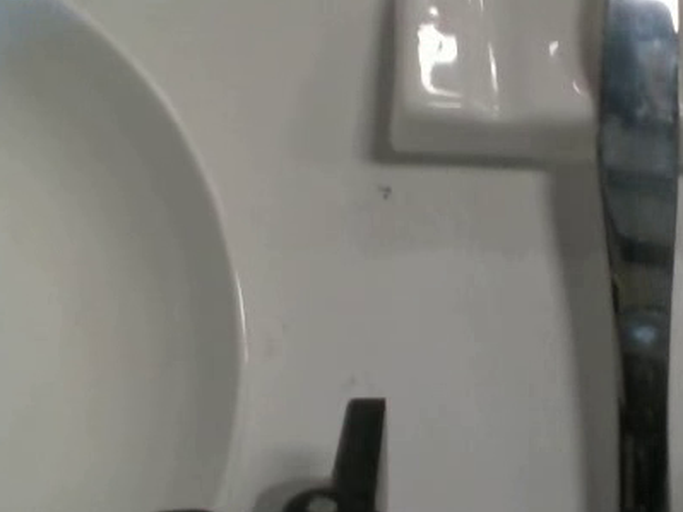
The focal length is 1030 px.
**Straight-line distance, the spot at <324, 293> to the spot at <387, 331> (m)? Return JSON.**
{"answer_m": 0.016}

**What is the direct line distance between the spot at <88, 119> and the spot at <252, 249> (m)? Return JSON.**
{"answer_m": 0.042}

**What's the range from the camera to the spot at <91, 355> (m)? Return JSON.**
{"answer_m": 0.212}

